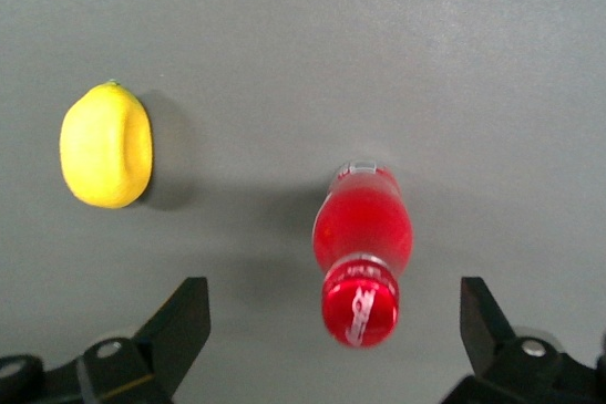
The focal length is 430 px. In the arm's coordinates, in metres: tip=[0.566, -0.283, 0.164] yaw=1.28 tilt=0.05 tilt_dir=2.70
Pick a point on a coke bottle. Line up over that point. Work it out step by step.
Coke bottle: at (361, 237)
Where the gripper would land: (329, 285)
Offset right in the picture ≈ 0.012 m
Offset up in the picture ≈ 0.012 m
Picture right, in the arm's axes = (cos(yaw), sin(yaw)) = (cos(1.28), sin(1.28)) = (0.287, 0.958)
Picture up, in the arm's axes = (-sin(yaw), cos(yaw)) = (-0.958, 0.287)
Move = offset right × picture right + offset up × picture up = 0.012 × (0.287, 0.958) + 0.012 × (-0.958, 0.287) = (-0.008, 0.015) m
Target = tip + move = (0.566, -0.283) + (-0.008, 0.015) = (0.558, -0.268) m
Distance to move = √((-0.008)² + 0.015²) = 0.017 m
Lined up before moving (within 0.02 m)? 0.017 < 0.02, so yes
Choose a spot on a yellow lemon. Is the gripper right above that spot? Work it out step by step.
Yellow lemon: at (106, 147)
Where the gripper would land: (329, 285)
Offset right in the picture ≈ -0.147 m
Offset up in the picture ≈ 0.042 m
Picture right, in the arm's axes = (cos(yaw), sin(yaw)) = (cos(1.28), sin(1.28)) = (0.287, 0.958)
Picture up, in the arm's axes = (-sin(yaw), cos(yaw)) = (-0.958, 0.287)
Move = offset right × picture right + offset up × picture up = -0.147 × (0.287, 0.958) + 0.042 × (-0.958, 0.287) = (-0.082, -0.129) m
Target = tip + move = (0.566, -0.283) + (-0.082, -0.129) = (0.484, -0.412) m
Distance to move = √((-0.082)² + (-0.129)²) = 0.153 m
Lined up (within 0.02 m)? 0.153 ≥ 0.02, so no
